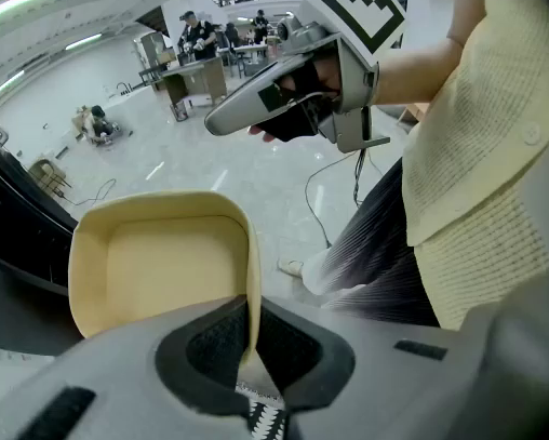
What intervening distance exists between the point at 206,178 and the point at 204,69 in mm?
1867

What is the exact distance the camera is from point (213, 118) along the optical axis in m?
0.121

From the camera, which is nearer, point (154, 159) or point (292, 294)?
point (292, 294)

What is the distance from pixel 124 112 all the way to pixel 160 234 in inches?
124.47

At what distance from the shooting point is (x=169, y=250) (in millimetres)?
129

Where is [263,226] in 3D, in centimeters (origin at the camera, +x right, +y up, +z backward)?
(-6.9, -4.0, -100.7)

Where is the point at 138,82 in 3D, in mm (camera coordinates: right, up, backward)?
(-3169, 3424, -2399)

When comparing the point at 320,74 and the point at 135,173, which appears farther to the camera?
the point at 135,173

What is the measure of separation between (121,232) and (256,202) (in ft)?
3.240

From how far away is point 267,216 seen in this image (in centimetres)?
104.7

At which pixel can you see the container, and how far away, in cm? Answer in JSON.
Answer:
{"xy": [162, 264], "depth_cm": 12.6}

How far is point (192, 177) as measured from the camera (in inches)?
48.71

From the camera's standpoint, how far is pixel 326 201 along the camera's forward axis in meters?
1.130

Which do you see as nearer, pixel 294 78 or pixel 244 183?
pixel 294 78

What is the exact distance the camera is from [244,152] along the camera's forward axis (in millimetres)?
1390

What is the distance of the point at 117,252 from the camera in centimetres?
12.2

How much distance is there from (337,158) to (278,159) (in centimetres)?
53.7

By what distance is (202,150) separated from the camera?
1443mm
